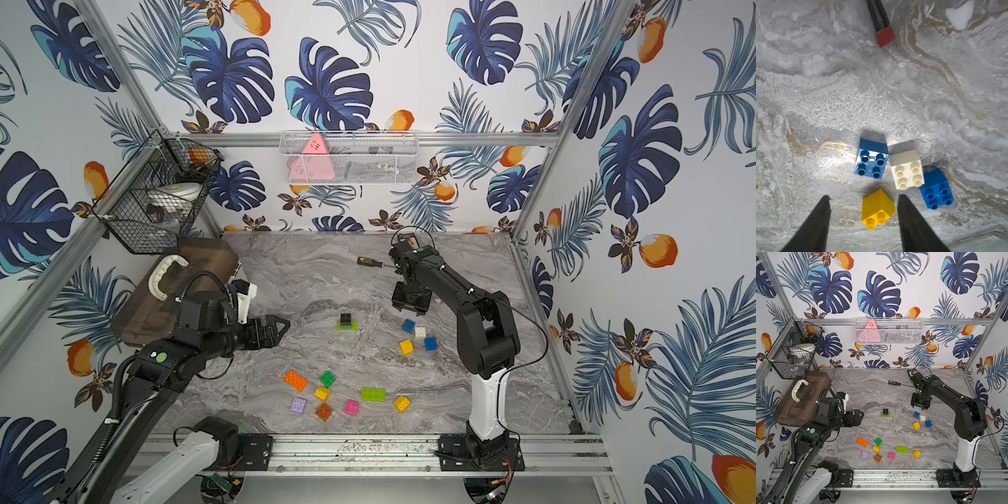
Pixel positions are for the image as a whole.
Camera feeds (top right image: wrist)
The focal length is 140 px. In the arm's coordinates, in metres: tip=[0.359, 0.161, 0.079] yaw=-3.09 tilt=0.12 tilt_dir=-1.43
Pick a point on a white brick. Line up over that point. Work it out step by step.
White brick: at (907, 169)
Where the gripper would land: (867, 158)
Error right in the picture ≈ 0.042 m
Error up in the picture ≈ -0.013 m
Picture right, in the arm's axes = (cos(yaw), sin(yaw)) = (cos(-3.09), sin(-3.09)) = (-0.999, -0.052)
Picture up, in the arm's axes = (-sin(yaw), cos(yaw)) = (0.052, -0.999)
Move = error right · picture right + error up · picture up = 0.042 · (-0.999, -0.052) + (-0.013) · (0.052, -0.999) = (-0.043, 0.011) m
Target = tip + move = (0.359, 0.161) + (-0.043, 0.011) = (0.316, 0.172) m
Length of the move = √((-0.043)² + 0.011²) = 0.044 m
Lined up to begin with (within 0.02 m)? 0.044 ≥ 0.02, so no
